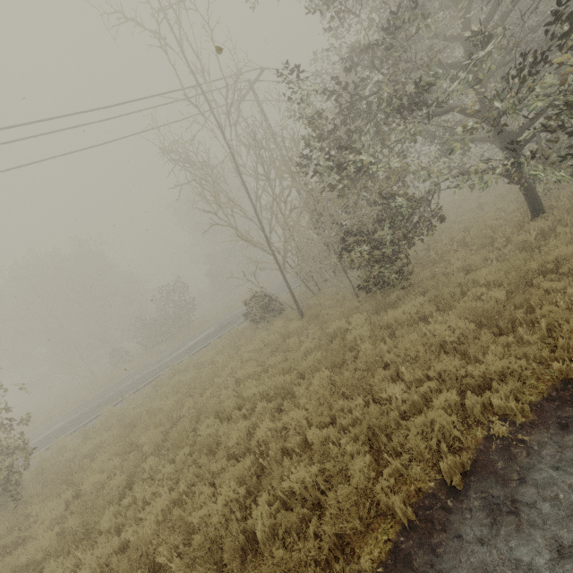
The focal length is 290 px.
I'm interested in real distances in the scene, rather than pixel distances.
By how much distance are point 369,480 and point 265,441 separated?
250 cm

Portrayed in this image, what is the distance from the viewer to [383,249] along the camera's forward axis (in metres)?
9.91

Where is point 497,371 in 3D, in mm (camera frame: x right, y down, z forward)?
(3355, 1346, 4559)

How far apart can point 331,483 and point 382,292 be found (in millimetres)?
7334

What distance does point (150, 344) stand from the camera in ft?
91.9

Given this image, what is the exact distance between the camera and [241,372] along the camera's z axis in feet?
31.1

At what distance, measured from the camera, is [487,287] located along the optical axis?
25.0 ft

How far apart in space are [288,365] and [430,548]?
212 inches

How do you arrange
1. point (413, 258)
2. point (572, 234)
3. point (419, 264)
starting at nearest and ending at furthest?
point (572, 234) < point (419, 264) < point (413, 258)

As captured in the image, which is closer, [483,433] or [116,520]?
[483,433]

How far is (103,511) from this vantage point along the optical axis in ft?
20.8

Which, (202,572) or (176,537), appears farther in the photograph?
(176,537)

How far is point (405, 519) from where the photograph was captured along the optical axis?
11.6ft

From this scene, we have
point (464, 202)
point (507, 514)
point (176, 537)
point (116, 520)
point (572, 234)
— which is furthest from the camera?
point (464, 202)

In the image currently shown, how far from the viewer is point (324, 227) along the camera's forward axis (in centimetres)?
1181

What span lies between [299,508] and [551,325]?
5.39 meters

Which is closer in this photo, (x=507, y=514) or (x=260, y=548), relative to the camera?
(x=507, y=514)

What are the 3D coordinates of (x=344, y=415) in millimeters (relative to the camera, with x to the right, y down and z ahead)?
(1121, 2512, 5562)

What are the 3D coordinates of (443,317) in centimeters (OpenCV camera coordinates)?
(378, 74, 689)

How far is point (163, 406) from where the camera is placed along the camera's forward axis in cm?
1132

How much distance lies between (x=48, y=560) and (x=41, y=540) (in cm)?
45
